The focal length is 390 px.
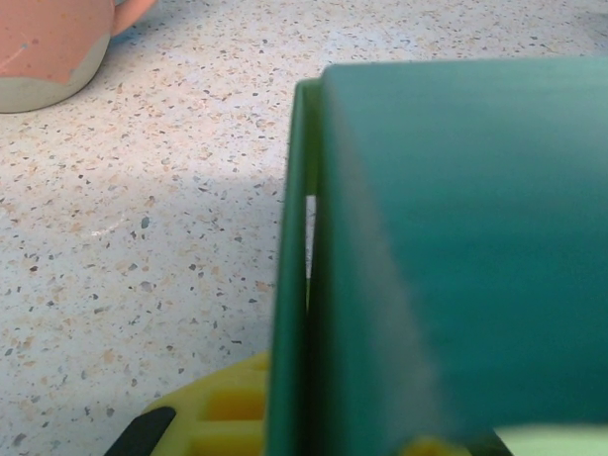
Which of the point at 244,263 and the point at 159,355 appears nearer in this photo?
the point at 159,355

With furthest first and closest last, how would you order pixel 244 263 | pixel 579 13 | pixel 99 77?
1. pixel 579 13
2. pixel 99 77
3. pixel 244 263

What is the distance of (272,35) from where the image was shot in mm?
236

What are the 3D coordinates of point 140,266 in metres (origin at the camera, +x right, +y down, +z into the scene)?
(-0.060, 0.014, 0.140)

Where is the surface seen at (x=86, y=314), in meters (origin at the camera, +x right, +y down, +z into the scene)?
(-0.073, 0.029, 0.129)

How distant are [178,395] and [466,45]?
25.0 centimetres

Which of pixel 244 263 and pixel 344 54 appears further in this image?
pixel 344 54

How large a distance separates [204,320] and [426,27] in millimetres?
229

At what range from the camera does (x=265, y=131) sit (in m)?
0.184

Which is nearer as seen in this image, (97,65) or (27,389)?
(27,389)

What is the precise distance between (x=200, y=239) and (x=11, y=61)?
4.27 inches

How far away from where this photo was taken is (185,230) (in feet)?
0.492

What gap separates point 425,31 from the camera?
0.243 meters

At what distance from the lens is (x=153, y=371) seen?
0.119 metres

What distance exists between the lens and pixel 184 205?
15.7 centimetres

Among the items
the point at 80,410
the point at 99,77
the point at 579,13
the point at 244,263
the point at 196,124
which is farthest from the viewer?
the point at 579,13

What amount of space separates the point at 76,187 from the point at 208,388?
12.9 centimetres

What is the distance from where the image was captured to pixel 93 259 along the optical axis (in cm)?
14.2

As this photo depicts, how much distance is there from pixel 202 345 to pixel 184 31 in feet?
0.655

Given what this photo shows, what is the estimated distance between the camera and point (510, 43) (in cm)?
23.7

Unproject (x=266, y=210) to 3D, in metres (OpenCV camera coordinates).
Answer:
(-0.015, -0.007, 0.157)

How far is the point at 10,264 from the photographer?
13.9 cm

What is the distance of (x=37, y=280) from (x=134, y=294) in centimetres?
3.6
